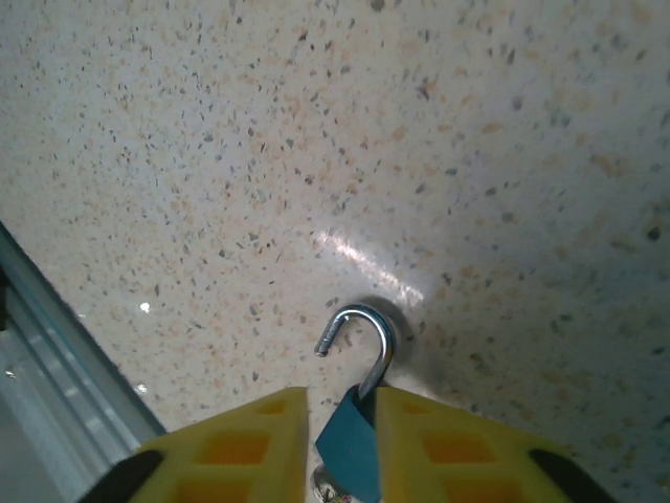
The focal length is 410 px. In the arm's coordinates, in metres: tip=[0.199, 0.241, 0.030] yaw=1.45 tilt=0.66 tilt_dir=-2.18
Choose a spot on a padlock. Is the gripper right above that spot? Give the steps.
Padlock: pixel (352, 453)
Where the gripper would land: (382, 376)
Gap right in the picture: about -0.003 m
Gap up in the picture: about -0.018 m
Picture right, in the arm's axes = (cos(yaw), sin(yaw)) = (cos(1.45), sin(1.45)) = (0.121, 0.993)
Picture up, in the arm's axes = (-sin(yaw), cos(yaw)) = (-0.993, 0.121)
Move = gap right * picture right + gap up * picture up = -0.003 * (0.121, 0.993) + (-0.018) * (-0.993, 0.121) = (0.018, -0.005) m
Goal = tip + move = (0.199, 0.241) + (0.018, -0.005) = (0.217, 0.236) m
Length of the move = sqrt(0.018^2 + (-0.005)^2) = 0.019 m
Lined up (within 0.02 m)? 0.019 < 0.02, so yes
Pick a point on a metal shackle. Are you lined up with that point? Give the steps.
Metal shackle: pixel (383, 333)
Where the gripper would land: (382, 376)
Gap right in the picture: about 0.001 m
Gap up in the picture: about 0.012 m
Picture right, in the arm's axes = (cos(yaw), sin(yaw)) = (cos(1.45), sin(1.45)) = (0.121, 0.993)
Picture up, in the arm's axes = (-sin(yaw), cos(yaw)) = (-0.993, 0.121)
Move = gap right * picture right + gap up * picture up = 0.001 * (0.121, 0.993) + 0.012 * (-0.993, 0.121) = (-0.012, 0.002) m
Goal = tip + move = (0.199, 0.241) + (-0.012, 0.002) = (0.187, 0.243) m
Length of the move = sqrt((-0.012)^2 + 0.002^2) = 0.012 m
Lined up (within 0.02 m)? 0.012 < 0.02, so yes
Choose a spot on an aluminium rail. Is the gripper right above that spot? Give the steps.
Aluminium rail: pixel (63, 367)
Where the gripper would land: (382, 376)
Gap right in the picture: about -0.225 m
Gap up in the picture: about -0.058 m, after correcting for the viewing angle (in raw pixels, the point is above the landing spot)
Picture right, in the arm's axes = (cos(yaw), sin(yaw)) = (cos(1.45), sin(1.45)) = (0.121, 0.993)
Picture up, in the arm's axes = (-sin(yaw), cos(yaw)) = (-0.993, 0.121)
Move = gap right * picture right + gap up * picture up = -0.225 * (0.121, 0.993) + (-0.058) * (-0.993, 0.121) = (0.030, -0.230) m
Goal = tip + move = (0.199, 0.241) + (0.030, -0.230) = (0.229, 0.011) m
Length of the move = sqrt(0.030^2 + (-0.230)^2) = 0.232 m
Lined up (within 0.02 m)? 0.232 >= 0.02, so no
